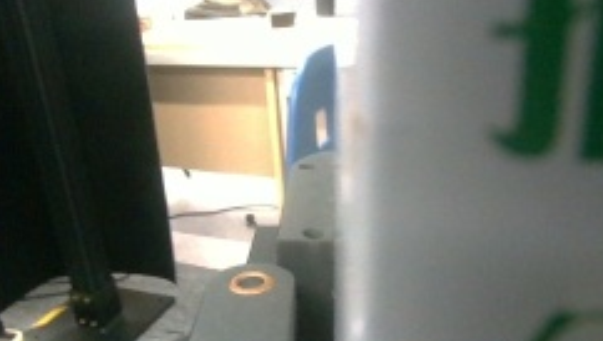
Camera-to-spot at (242,31) range in m? Return JSON. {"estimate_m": 1.69}
Between the spot at (237,207) and the spot at (120,225), which is further from where the shot was taken? Return JSON. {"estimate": "spot at (237,207)"}
For the spot at (108,138) and the spot at (153,43), whose distance to the camera is larger? Return JSON. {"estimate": "spot at (153,43)"}
how far away is the spot at (53,83) from the camera in this shot
Measure in m. Return JSON. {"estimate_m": 1.27}
The spot at (26,227) is how far from the camera in m? Return JSON. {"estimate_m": 1.39}
How long would a straight line from the spot at (108,138) to the spot at (153,43) be in m? Return JSON. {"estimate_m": 0.40}
Estimate the true distance between the spot at (120,225) and the spot at (237,207). Measure in m. Return JSON. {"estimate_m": 0.77}
